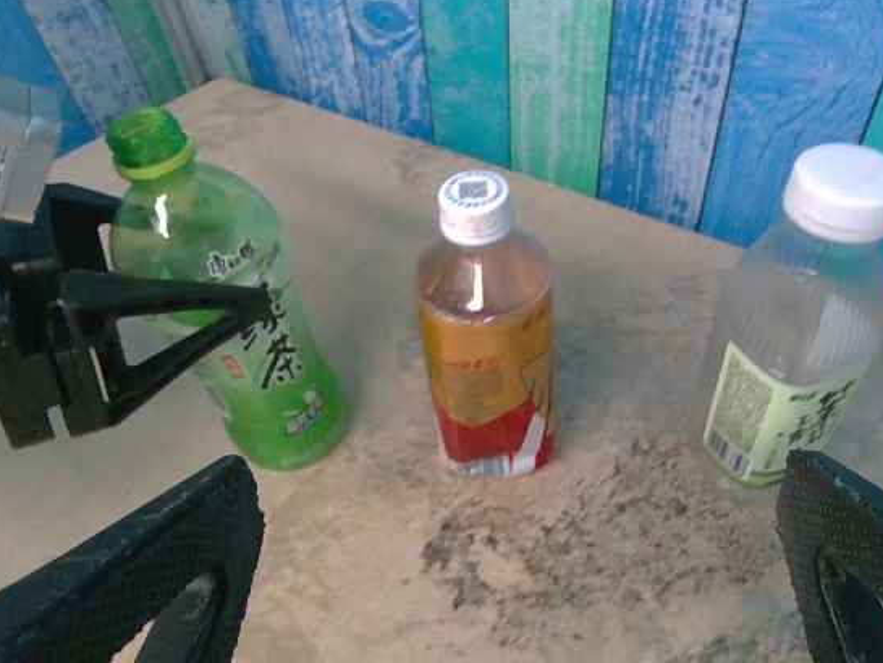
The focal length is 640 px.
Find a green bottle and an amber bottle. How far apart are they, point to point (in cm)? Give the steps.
Green bottle: pixel (259, 356), depth ~ 31.1 cm
Amber bottle: pixel (485, 356), depth ~ 28.5 cm
Gap across the image ~ 11.3 cm
Depth gap = 31.1 - 28.5 = 2.6 cm
Straight-line distance = sqrt(gap across the image**2 + depth gap**2) = sqrt(11.3**2 + 2.6**2) = 11.6 cm
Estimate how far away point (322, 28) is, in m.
0.66
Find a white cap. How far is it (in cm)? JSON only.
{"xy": [846, 190], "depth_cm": 22.1}
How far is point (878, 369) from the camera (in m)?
0.41
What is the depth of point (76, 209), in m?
0.28
